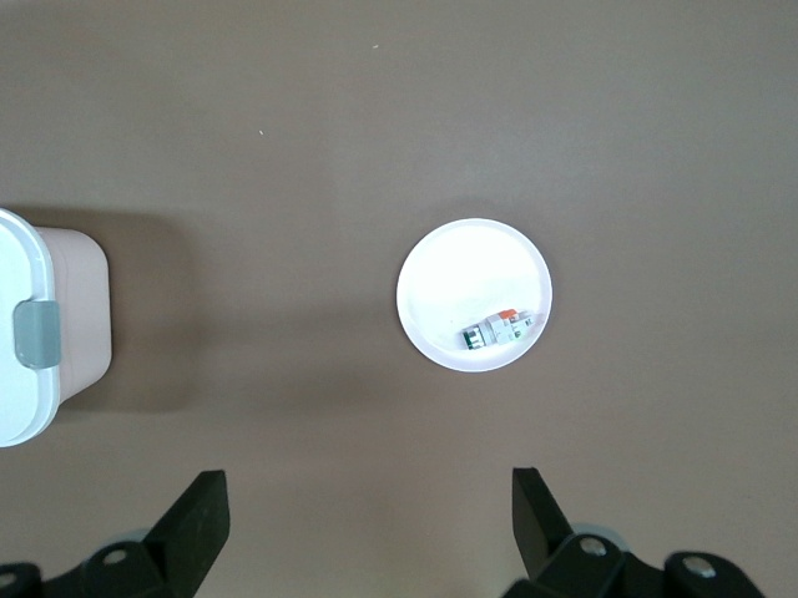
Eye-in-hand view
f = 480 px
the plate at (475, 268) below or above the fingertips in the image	above
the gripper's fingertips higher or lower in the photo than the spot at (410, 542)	higher
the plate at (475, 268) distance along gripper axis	43.2 cm
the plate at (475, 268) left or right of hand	right
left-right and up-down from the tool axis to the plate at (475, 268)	10.5 cm right / 5.0 cm up
